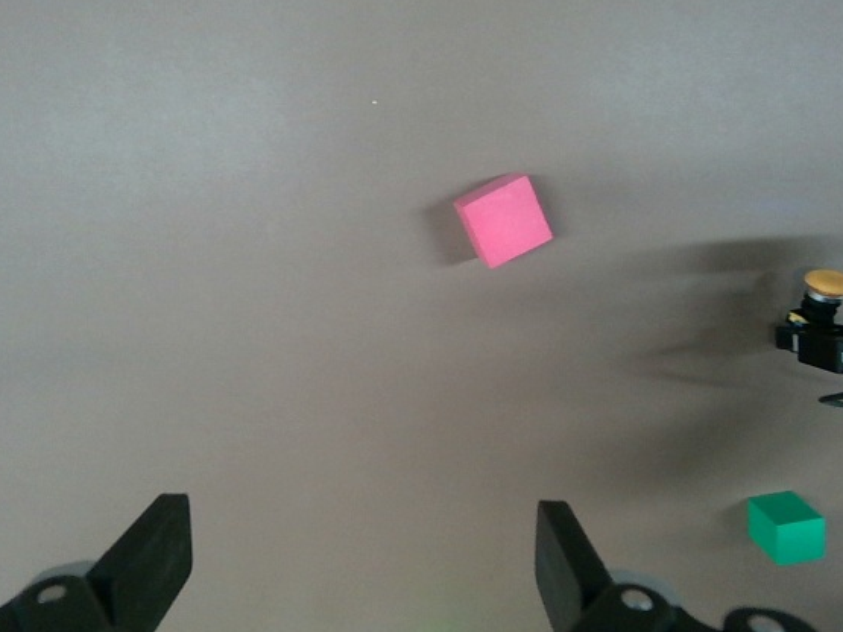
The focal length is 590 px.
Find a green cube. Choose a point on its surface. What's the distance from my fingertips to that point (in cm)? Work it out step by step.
Where the fingertips would meet: pixel (364, 533), depth ≈ 16.4 cm
Green cube: pixel (786, 527), depth ≈ 59.3 cm
Forward = object depth − fingertip depth = 59.3 − 16.4 = 42.9 cm
Right of the fingertips ≈ 40.2 cm
Down from the fingertips ≈ 15.9 cm
Straight-line distance = √(forward² + right² + down²) = √(42.9² + 40.2² + 15.9²) = 60.9 cm
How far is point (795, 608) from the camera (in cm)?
67.9
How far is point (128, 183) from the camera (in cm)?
53.4
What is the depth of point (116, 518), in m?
0.62
